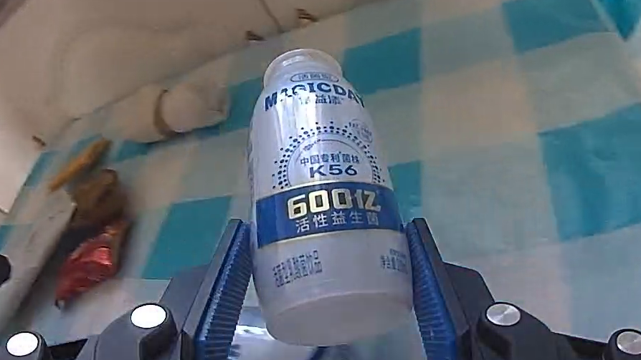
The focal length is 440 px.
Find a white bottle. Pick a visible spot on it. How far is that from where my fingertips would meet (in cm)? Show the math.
Where the fingertips would meet: at (336, 243), depth ≈ 12.9 cm
White bottle: at (323, 206), depth ≈ 10.3 cm
Ahead = object depth - fingertip depth = 10.3 - 12.9 = -2.6 cm
Right of the fingertips ≈ -0.3 cm
Down from the fingertips ≈ -1.6 cm
Straight-line distance = sqrt(ahead^2 + right^2 + down^2) = sqrt((-2.6)^2 + (-0.3)^2 + (-1.6)^2) = 3.1 cm
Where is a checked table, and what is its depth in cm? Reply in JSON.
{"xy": [581, 163], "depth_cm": 16.2}
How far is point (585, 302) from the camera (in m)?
0.124
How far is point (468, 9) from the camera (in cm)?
27.2
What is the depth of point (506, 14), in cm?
25.2
